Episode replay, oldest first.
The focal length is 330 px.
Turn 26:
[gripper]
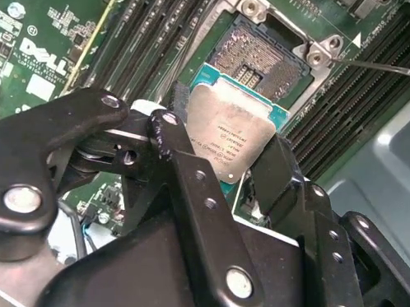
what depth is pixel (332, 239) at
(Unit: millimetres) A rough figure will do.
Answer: 94 millimetres
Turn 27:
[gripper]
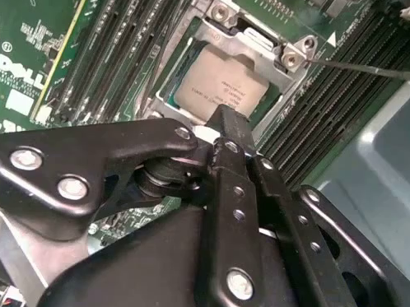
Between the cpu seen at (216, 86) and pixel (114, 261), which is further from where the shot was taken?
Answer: The cpu seen at (216, 86)
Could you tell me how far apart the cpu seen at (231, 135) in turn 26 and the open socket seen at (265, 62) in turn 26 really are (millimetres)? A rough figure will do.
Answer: 60 millimetres
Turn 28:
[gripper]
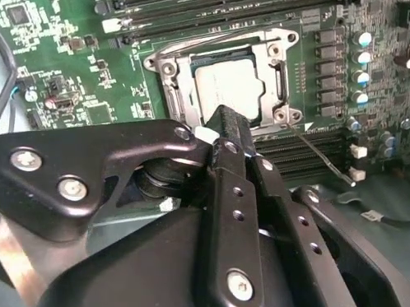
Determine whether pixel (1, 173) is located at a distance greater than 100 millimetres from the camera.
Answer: Nope
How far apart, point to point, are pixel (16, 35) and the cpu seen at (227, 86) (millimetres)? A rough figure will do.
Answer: 144 millimetres
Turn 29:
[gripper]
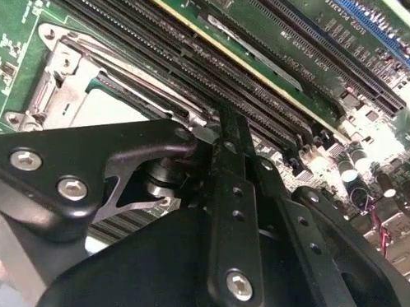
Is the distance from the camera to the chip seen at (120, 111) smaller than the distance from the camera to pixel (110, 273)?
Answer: Nope
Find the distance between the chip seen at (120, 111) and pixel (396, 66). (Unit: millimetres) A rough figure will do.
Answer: 131 millimetres
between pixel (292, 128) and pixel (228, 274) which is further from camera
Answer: Pixel (292, 128)
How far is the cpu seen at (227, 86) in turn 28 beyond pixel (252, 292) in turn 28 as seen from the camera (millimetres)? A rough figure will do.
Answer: 157 millimetres
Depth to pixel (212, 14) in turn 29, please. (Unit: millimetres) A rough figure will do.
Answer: 129 millimetres
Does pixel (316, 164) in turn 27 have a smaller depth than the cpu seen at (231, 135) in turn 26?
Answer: Nope
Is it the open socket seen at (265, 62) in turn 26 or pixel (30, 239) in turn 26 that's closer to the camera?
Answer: Pixel (30, 239) in turn 26
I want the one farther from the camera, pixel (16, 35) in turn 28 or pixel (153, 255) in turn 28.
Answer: Pixel (16, 35) in turn 28
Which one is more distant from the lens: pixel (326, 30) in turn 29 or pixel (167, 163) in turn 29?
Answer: Pixel (326, 30) in turn 29
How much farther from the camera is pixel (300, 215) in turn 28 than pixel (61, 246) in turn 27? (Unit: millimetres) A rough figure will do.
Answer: 28 millimetres
